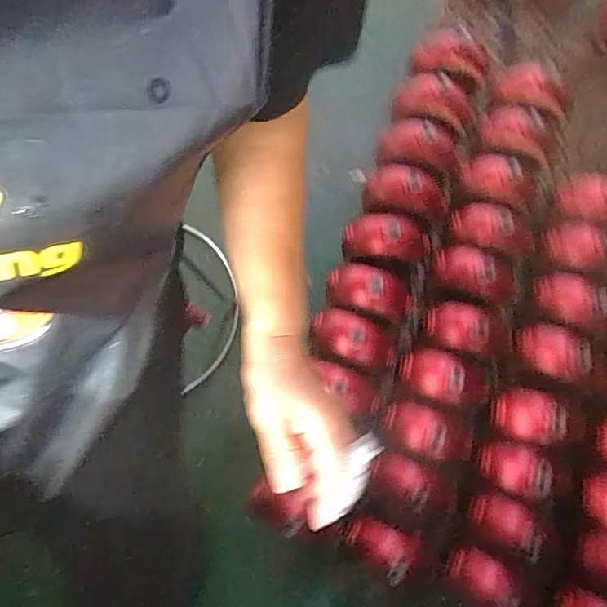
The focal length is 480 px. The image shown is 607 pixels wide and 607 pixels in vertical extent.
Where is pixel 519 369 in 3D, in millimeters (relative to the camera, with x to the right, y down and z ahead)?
(338, 104, 755)

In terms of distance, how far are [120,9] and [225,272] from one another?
32.23 inches

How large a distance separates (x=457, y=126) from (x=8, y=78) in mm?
769

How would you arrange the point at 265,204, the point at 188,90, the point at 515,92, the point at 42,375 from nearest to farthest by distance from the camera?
the point at 188,90
the point at 42,375
the point at 265,204
the point at 515,92

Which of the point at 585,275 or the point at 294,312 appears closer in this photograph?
the point at 294,312

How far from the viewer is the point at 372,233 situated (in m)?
0.760

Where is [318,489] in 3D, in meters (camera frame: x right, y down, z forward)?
(0.011, 0.137, 0.356)

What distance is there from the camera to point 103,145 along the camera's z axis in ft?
0.675

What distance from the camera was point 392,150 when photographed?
847 mm

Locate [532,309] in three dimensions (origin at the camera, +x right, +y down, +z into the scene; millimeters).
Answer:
(353, 9, 743)

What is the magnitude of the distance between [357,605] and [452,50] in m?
1.000

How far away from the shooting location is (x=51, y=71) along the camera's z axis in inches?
7.21

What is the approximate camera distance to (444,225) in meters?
0.813

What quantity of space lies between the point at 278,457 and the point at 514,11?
1.045m

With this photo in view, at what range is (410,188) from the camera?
0.754 m

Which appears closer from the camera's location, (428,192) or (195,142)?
(195,142)

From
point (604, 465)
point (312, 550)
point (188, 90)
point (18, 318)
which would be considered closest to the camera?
point (188, 90)

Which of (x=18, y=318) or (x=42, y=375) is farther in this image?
(x=42, y=375)

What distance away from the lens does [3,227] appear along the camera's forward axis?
205 mm

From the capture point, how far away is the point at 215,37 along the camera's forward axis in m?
0.200

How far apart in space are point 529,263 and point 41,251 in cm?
68.0

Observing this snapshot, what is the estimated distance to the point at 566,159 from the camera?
0.955 meters

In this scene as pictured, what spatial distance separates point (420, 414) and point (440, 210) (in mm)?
342
